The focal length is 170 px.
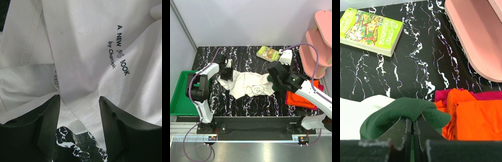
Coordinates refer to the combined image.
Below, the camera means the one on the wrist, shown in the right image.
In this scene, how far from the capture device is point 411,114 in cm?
11.8

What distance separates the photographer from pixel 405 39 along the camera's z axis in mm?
567

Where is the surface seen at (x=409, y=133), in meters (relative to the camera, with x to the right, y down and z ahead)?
(-0.007, 0.029, 0.088)

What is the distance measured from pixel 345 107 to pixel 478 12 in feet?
1.808

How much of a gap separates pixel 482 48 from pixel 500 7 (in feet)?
0.563

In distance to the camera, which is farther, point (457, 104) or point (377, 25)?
point (377, 25)

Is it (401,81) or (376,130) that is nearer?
(376,130)

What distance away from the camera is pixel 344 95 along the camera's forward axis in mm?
459

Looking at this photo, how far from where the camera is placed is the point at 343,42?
0.526 meters

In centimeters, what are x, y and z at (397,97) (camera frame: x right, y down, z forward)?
(-6.9, 4.8, 47.3)

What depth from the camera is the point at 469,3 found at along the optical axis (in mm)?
632

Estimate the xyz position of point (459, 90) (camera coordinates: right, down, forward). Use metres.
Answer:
(0.098, 0.025, 0.429)

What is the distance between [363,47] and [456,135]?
1.252 ft

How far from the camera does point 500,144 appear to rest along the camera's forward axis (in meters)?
0.034

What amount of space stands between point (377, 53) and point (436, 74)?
0.655 ft

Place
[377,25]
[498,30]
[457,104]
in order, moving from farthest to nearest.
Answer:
[498,30]
[377,25]
[457,104]

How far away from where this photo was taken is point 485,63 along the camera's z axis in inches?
20.58

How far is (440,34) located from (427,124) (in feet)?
1.745

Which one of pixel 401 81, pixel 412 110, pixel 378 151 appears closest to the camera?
pixel 378 151

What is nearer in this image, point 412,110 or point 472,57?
point 412,110

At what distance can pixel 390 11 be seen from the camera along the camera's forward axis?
0.612 meters

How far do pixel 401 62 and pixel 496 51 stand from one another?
12.21 inches

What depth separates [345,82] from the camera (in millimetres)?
476
